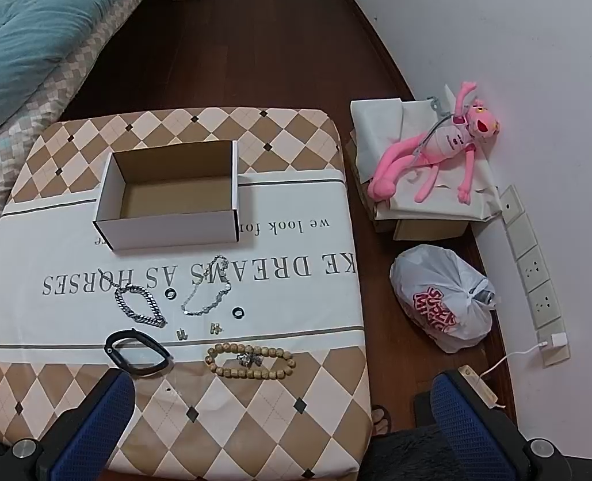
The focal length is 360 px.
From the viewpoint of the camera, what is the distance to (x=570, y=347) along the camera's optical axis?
0.56 m

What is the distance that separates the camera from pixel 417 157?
35.54 inches

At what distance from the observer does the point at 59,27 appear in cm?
58.4

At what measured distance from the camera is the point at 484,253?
2.958ft

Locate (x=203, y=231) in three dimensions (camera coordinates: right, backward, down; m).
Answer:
(-0.115, -0.432, -0.013)

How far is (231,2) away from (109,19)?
1267mm

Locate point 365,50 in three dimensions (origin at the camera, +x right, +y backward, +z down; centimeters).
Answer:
(35.6, -160.8, -97.3)

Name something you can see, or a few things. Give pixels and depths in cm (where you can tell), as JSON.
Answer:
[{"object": "black wristband", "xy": [137, 352], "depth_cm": 37.1}, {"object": "open empty cardboard box", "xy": [171, 196], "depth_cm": 48.7}, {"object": "cloth-covered table", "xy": [56, 311], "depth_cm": 38.3}, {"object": "pink plush toy", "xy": [435, 147], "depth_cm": 88.5}, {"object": "thin silver chain", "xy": [206, 291]}, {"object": "white plastic bag", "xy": [444, 302], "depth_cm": 71.9}]

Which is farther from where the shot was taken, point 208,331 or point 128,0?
point 128,0

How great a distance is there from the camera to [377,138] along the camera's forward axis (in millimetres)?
943

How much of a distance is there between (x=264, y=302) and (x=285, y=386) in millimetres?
105

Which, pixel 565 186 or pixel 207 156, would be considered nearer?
pixel 207 156

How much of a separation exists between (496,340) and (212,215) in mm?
818

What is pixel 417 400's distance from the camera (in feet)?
2.57

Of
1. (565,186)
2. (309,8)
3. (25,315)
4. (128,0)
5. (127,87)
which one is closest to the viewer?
(25,315)

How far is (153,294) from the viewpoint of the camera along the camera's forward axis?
1.351 feet

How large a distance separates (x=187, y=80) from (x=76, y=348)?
4.247ft

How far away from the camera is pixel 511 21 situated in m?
0.64
